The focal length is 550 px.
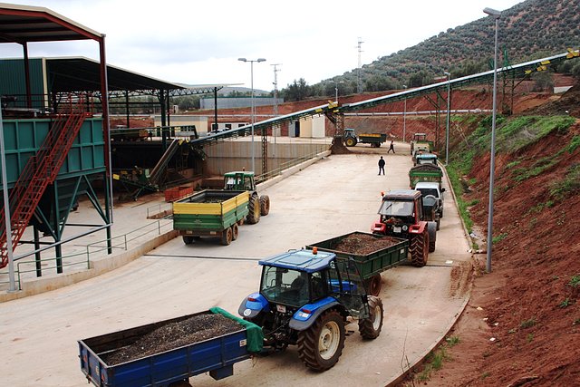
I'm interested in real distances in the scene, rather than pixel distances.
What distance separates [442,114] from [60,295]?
63.9 metres

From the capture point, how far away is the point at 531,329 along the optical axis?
11242 millimetres

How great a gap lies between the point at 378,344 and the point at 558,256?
608 centimetres

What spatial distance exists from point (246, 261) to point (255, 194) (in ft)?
24.3

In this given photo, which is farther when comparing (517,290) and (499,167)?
(499,167)

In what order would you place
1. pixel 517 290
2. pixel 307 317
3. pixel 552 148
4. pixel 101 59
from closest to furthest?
1. pixel 307 317
2. pixel 517 290
3. pixel 101 59
4. pixel 552 148

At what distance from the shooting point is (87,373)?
8633 mm

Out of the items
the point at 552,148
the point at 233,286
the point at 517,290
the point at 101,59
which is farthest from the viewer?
the point at 552,148

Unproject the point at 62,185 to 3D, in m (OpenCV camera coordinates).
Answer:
(-7.99, -0.29, 19.38)

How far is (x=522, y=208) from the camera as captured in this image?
21.5m

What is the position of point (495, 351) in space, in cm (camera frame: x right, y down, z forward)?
(414, 318, 1111)

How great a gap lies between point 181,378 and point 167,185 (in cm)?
4178

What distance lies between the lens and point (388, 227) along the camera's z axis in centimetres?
1784

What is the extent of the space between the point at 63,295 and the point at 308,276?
931cm

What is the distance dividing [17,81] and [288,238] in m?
19.2

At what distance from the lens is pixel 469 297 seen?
15.0m

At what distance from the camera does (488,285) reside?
1579cm

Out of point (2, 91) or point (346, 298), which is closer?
point (346, 298)

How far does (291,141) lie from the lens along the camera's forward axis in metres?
65.0

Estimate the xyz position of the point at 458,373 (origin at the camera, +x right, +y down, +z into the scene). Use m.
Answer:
(3.15, 3.38, 10.33)

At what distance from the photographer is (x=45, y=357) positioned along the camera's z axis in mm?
11578

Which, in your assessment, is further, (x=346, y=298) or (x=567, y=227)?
(x=567, y=227)

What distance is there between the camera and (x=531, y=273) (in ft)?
48.2
